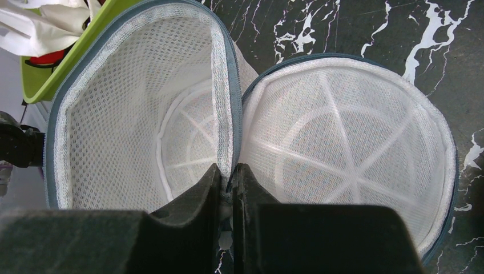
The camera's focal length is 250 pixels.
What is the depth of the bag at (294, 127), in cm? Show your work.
Real span: about 27.3 cm
Edges: (56, 95), (455, 149)
Apparent span = sqrt((455 - 56)^2 + (149 - 95)^2) = 403 px
Distance = focal length * real span / apparent span = 250 * 27.3 / 403 = 16.9 cm
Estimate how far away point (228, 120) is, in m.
0.132
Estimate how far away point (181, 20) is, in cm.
16.4
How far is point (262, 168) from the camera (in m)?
0.160
